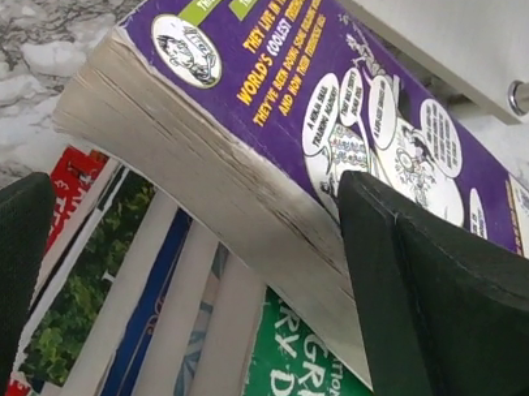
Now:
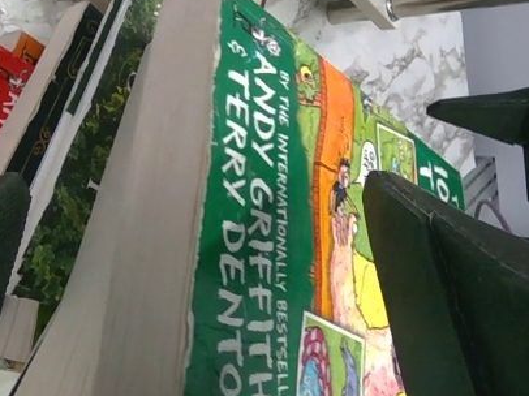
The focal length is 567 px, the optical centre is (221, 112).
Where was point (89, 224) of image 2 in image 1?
[100, 314]
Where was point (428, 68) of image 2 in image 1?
out of view
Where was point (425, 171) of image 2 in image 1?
hidden
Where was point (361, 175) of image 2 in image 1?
hidden
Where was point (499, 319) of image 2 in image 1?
on the gripper
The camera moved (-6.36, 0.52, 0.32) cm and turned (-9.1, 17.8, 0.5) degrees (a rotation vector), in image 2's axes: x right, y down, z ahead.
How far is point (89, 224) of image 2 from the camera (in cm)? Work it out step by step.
Match in image 1: (100, 314)
Lens distortion: small
Corrected for the turn = (100, 314) rotated by (9.1, -17.8, -0.5) degrees = (-92, 237)
Parallax in x = -92 - 89 = -181 px
Pixels from centre = -92 - 221 = -313 px
Depth = (focal length * move right - pixels from centre * move ahead) / parallax = (567 * (-6.36) - (-313) * 0.32) / (-181) = (-3606.12 - (-100.16)) / (-181) = -3505.96 / (-181) = 19.4 cm
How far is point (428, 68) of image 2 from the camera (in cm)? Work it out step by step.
Match in image 1: out of view, so can't triangulate
Estimated depth ≈ 74.0 cm
